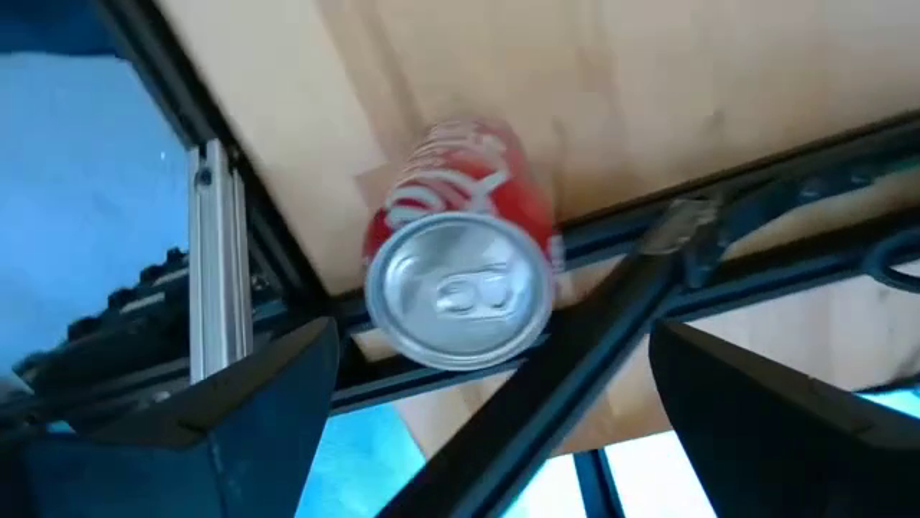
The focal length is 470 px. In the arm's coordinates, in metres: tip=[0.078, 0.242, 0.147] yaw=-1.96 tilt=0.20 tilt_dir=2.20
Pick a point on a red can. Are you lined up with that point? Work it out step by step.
Red can: pixel (460, 274)
Spot straight below the gripper: (508, 265)
Error right in the image ≈ -0.014 m
Error up in the image ≈ -0.003 m
Image right, in the arm's axes = (cos(yaw), sin(yaw)) = (cos(-1.96), sin(-1.96)) = (-0.379, -0.925)
Image up, in the arm's axes = (-sin(yaw), cos(yaw)) = (0.925, -0.379)
Move = error right × image right + error up × image up = -0.014 × (-0.379, -0.925) + (-0.003) × (0.925, -0.379) = (0.003, 0.014) m
New position = tip + move = (0.078, 0.242) + (0.003, 0.014) = (0.081, 0.256) m
Length of the move = √(0.003² + 0.014²) = 0.014 m
Lined up (within 0.02 m)? 0.014 < 0.02, so yes
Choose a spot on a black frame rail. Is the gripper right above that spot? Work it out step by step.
Black frame rail: pixel (577, 359)
Spot straight below the gripper: (508, 265)
Error right in the image ≈ 0.026 m
Error up in the image ≈ -0.038 m
Image right, in the arm's axes = (cos(yaw), sin(yaw)) = (cos(-1.96), sin(-1.96)) = (-0.379, -0.925)
Image up, in the arm's axes = (-sin(yaw), cos(yaw)) = (0.925, -0.379)
Move = error right × image right + error up × image up = 0.026 × (-0.379, -0.925) + (-0.038) × (0.925, -0.379) = (-0.045, -0.010) m
New position = tip + move = (0.078, 0.242) + (-0.045, -0.010) = (0.033, 0.232) m
Length of the move = √((-0.045)² + (-0.010)²) = 0.046 m
Lined up (within 0.02 m)? 0.046 ≥ 0.02, so no
